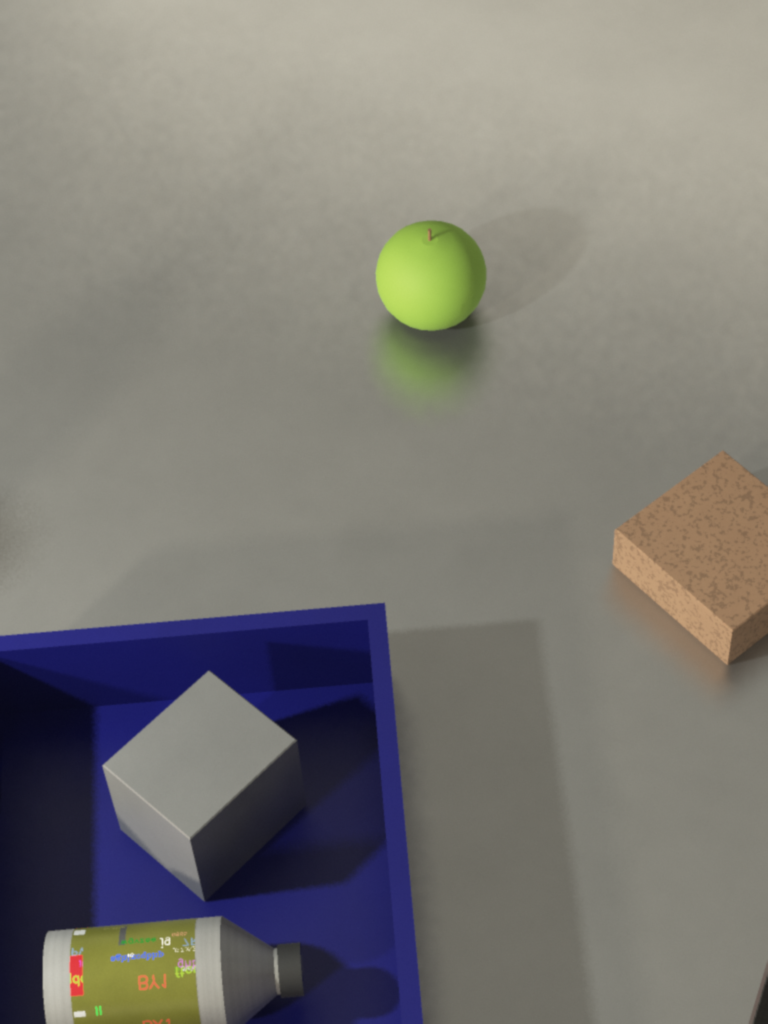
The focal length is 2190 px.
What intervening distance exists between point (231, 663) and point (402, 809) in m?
0.170

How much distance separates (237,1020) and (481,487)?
43.0 cm

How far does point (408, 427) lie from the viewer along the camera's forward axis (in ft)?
5.026

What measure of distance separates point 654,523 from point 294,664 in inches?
9.92

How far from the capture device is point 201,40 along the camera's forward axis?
178.3cm

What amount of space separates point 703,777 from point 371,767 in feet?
0.674

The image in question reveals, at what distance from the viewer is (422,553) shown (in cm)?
146.7

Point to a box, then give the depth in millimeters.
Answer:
(206, 784), 1274 millimeters

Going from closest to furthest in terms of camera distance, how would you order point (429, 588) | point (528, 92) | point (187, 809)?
point (187, 809)
point (429, 588)
point (528, 92)

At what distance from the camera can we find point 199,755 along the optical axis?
4.217 feet

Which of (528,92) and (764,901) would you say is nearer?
(764,901)

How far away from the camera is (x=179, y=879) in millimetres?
1324

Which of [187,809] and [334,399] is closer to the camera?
[187,809]

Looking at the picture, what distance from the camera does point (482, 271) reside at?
1.551 m

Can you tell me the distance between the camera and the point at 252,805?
4.239 feet

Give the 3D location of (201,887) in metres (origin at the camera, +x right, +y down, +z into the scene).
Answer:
(-0.108, 0.223, 1.300)

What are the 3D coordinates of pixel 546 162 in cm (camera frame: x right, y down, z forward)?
(12.5, -26.8, 168.3)

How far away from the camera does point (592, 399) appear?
1540 millimetres
